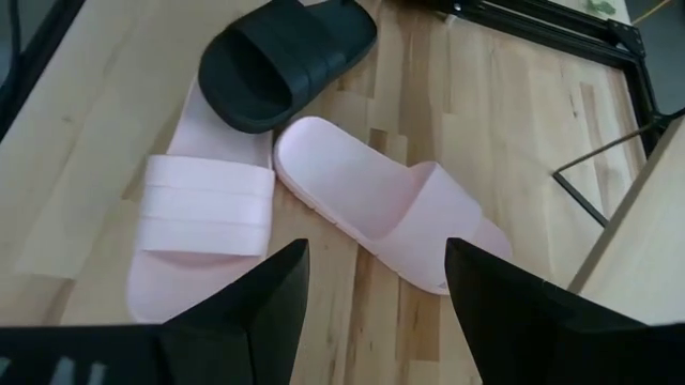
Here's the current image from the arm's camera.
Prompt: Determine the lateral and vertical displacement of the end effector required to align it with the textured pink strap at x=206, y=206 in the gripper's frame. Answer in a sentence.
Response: Aligning the claw with the textured pink strap at x=206, y=206 in the gripper's own frame takes 4.7 inches to the left and 1.8 inches down.

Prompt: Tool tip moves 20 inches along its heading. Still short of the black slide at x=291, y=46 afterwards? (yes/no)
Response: no

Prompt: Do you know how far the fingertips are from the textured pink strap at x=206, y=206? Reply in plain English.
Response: Straight-line range from the fingertips to the textured pink strap at x=206, y=206: 7.7 inches.

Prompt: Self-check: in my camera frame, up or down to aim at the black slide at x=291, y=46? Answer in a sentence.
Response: To point right at the black slide at x=291, y=46, the image-frame shift for the gripper is up.

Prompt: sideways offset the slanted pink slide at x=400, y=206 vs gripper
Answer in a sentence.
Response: The lateral shift required before the jaws line up with the slanted pink slide at x=400, y=206 is 1.3 inches to the right.

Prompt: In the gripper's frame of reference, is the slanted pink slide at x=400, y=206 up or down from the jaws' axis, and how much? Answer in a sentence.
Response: The gripper's vertical error to the slanted pink slide at x=400, y=206, expressed in its own frame, is 2.4 inches down.

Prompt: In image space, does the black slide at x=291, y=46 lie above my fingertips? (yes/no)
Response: Yes.

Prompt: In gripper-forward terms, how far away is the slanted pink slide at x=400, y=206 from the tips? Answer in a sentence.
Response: Counting only the direction the gripper points, the slanted pink slide at x=400, y=206 is ahead of the jaw tips by 7.2 inches.

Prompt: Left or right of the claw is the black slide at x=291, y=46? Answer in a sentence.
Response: Measured against the claw, the black slide at x=291, y=46 lies left.

